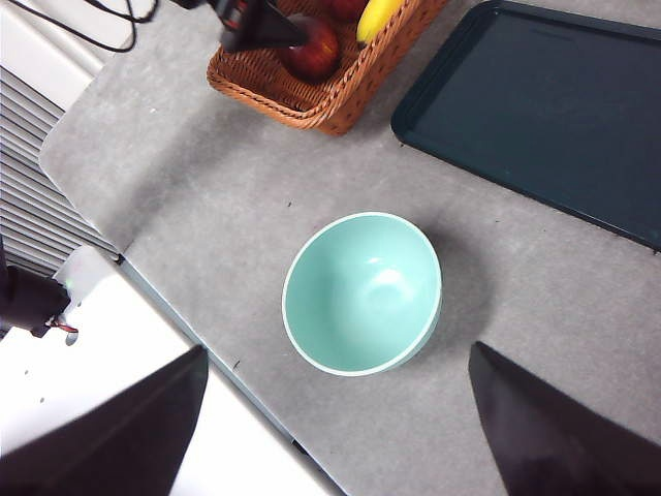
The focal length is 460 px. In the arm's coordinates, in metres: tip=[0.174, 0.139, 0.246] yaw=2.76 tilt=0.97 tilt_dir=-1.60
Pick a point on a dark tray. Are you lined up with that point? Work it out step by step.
Dark tray: pixel (547, 109)
Where the gripper would land, going straight down: (495, 450)
Offset right in the image ~ 0.083 m
Offset up in the image ~ 0.245 m
Image right, in the arm's axes = (cos(yaw), sin(yaw)) = (cos(2.76), sin(2.76)) = (-0.928, 0.372)
Image up, in the arm's axes = (-sin(yaw), cos(yaw)) = (-0.372, -0.928)
Move = offset right * image right + offset up * image up = 0.083 * (-0.928, 0.372) + 0.245 * (-0.372, -0.928) = (-0.168, -0.196) m
New position = tip + move = (0.174, 0.139) + (-0.168, -0.196) = (0.006, -0.057) m
Distance to move = sqrt((-0.168)**2 + (-0.196)**2) = 0.258 m
Lined up (within 0.02 m)? 0.258 >= 0.02, so no
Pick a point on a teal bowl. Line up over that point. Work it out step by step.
Teal bowl: pixel (362, 292)
Where the gripper would land, going straight down: (495, 450)
Offset right in the image ~ -0.085 m
Offset up in the image ~ 0.120 m
Image right, in the arm's axes = (cos(yaw), sin(yaw)) = (cos(2.76), sin(2.76)) = (-0.928, 0.372)
Image up, in the arm's axes = (-sin(yaw), cos(yaw)) = (-0.372, -0.928)
Move = offset right * image right + offset up * image up = -0.085 * (-0.928, 0.372) + 0.120 * (-0.372, -0.928) = (0.034, -0.143) m
New position = tip + move = (0.174, 0.139) + (0.034, -0.143) = (0.208, -0.004) m
Distance to move = sqrt(0.034**2 + (-0.143)**2) = 0.147 m
Already lined up (within 0.02 m)? 0.147 >= 0.02, so no
